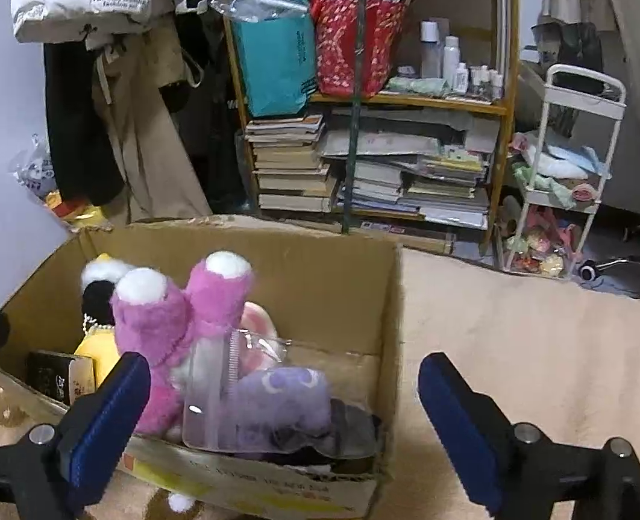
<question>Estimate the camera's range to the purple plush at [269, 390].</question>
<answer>Somewhere near 13.5 centimetres.</answer>
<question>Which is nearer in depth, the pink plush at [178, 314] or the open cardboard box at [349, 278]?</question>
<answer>The pink plush is the nearer one.</answer>
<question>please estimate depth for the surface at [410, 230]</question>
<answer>Somewhere near 103.2 centimetres.</answer>
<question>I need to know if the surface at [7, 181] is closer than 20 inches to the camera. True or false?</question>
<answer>false</answer>
